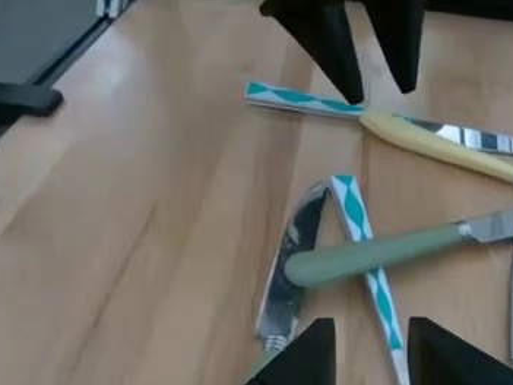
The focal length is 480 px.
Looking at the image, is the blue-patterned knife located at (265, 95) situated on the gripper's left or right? Left
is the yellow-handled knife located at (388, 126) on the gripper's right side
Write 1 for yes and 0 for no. 1
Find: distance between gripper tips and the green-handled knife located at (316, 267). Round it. 11 centimeters
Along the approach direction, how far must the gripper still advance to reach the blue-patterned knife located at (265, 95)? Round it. 26 centimeters
